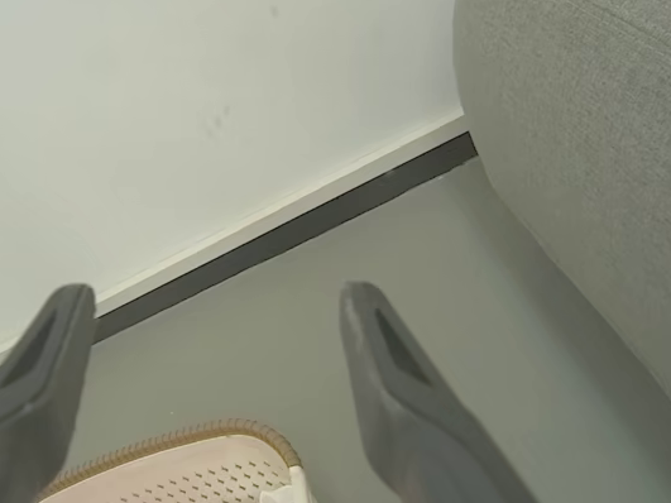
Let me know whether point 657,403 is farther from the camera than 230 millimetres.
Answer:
Yep
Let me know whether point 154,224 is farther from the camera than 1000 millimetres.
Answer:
Nope
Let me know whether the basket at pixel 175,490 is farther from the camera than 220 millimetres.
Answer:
Yep
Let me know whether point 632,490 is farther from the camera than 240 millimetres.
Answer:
Yep
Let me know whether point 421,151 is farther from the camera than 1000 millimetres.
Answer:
Nope
